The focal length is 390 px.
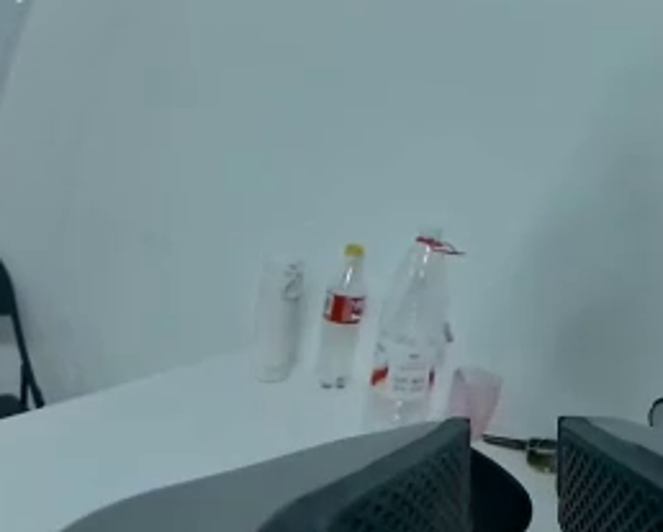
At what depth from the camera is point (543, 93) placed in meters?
0.501

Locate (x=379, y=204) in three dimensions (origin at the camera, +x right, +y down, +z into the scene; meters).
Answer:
(0.075, -0.102, 0.655)

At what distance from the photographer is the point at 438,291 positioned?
0.551 m

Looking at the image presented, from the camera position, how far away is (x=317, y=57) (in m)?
0.716

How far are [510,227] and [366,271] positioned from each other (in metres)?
0.250

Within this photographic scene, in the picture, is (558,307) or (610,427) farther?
(558,307)

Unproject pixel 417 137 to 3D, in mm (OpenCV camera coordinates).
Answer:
(131, -212, 614)

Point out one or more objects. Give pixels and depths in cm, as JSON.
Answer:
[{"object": "case", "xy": [497, 507], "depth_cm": 36.9}]

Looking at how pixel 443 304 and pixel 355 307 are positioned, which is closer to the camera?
pixel 443 304

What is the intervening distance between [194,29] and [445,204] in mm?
765

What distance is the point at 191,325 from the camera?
0.897 m

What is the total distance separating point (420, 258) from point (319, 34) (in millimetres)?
496

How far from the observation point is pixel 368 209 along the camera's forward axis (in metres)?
0.665

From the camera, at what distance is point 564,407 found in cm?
51.6

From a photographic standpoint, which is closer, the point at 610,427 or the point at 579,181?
the point at 610,427

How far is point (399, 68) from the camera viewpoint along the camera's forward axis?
2.060 feet

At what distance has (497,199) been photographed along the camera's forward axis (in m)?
0.550

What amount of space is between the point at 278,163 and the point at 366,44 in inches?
10.64
